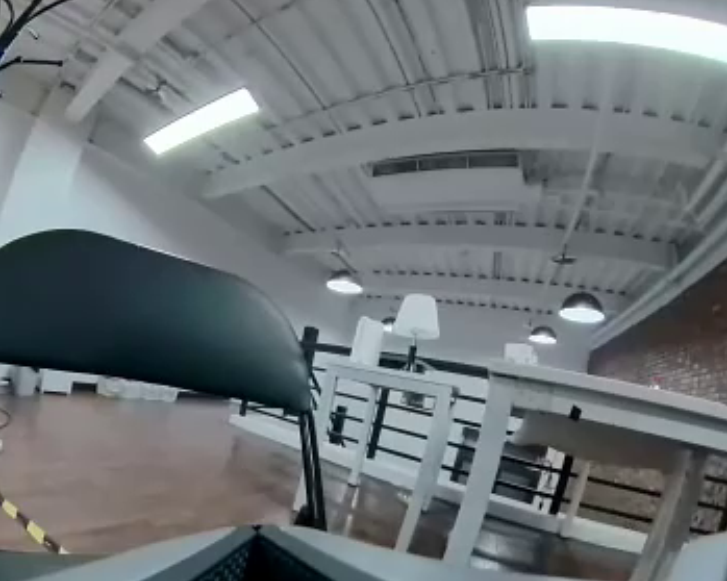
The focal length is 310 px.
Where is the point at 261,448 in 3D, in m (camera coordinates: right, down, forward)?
(-0.743, 1.224, 2.144)

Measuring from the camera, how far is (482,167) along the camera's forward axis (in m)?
3.01

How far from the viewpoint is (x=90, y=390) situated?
2.24 metres

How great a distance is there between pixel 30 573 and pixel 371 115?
11.101 ft

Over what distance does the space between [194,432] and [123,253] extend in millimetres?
2373

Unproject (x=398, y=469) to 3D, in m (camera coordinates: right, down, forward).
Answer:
(0.327, 1.263, 2.117)

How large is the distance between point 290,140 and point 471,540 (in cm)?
352.5

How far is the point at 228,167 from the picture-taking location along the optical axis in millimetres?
3597

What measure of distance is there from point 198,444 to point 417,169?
311.5cm

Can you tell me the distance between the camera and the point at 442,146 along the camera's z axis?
8.935 feet

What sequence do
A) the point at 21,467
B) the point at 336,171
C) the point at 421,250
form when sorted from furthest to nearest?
the point at 421,250
the point at 336,171
the point at 21,467

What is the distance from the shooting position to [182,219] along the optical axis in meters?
3.45

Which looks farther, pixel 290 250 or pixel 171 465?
pixel 290 250

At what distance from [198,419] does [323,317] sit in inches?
129.85

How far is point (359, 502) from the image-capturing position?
1538 millimetres

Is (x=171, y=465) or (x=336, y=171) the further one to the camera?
(x=336, y=171)

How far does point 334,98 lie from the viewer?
2.73 meters

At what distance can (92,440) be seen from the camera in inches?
47.14

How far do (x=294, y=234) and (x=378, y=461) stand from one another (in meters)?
3.85

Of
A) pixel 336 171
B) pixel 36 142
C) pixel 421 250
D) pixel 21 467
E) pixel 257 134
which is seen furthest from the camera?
pixel 421 250

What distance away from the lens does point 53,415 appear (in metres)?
1.32

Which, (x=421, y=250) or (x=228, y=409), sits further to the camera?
(x=421, y=250)

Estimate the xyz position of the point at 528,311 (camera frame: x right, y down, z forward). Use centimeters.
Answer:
(277.4, 24.7, 548.0)
